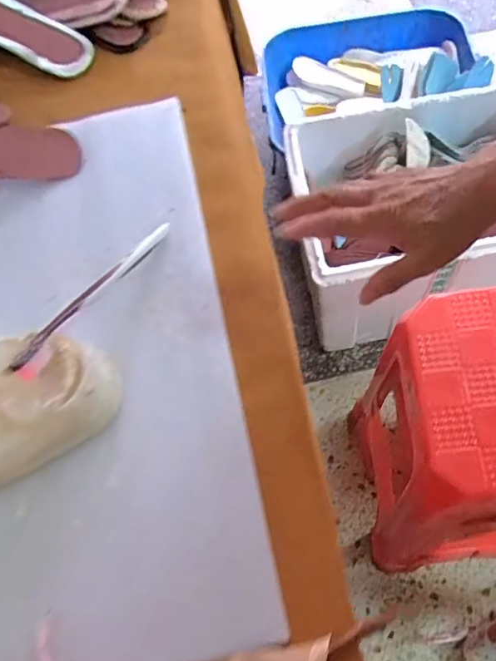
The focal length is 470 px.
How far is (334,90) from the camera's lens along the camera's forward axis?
133.0 cm

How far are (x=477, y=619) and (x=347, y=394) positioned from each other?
57.4 cm

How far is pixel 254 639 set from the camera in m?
0.275

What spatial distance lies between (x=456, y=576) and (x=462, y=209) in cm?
84.8

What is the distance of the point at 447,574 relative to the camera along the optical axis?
2.799ft

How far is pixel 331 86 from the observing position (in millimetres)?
1341

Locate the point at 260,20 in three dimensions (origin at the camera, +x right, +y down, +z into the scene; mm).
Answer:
(75, -972, 1776)

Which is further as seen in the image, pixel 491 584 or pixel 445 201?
pixel 491 584

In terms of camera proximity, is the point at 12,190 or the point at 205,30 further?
the point at 205,30

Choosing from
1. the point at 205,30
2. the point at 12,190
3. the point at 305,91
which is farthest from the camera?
the point at 305,91

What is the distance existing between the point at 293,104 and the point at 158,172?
0.992m

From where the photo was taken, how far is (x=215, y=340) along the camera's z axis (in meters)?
0.393

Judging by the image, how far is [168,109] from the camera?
52.1 centimetres

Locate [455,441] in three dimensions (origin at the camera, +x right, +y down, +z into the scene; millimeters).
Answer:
(246, 133, 502)

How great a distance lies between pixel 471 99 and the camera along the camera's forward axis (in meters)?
1.044

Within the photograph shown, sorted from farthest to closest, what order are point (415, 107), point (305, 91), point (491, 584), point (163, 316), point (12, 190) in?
point (305, 91) > point (415, 107) > point (491, 584) > point (12, 190) > point (163, 316)

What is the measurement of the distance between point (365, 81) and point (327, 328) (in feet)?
2.251

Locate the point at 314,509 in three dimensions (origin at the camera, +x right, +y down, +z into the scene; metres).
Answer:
(0.053, 0.141, 0.339)

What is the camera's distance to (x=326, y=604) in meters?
0.294

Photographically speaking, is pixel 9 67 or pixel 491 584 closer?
pixel 9 67

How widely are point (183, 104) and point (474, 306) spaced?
405mm

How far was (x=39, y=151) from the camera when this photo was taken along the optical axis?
0.505 metres

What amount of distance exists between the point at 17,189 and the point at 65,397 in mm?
233
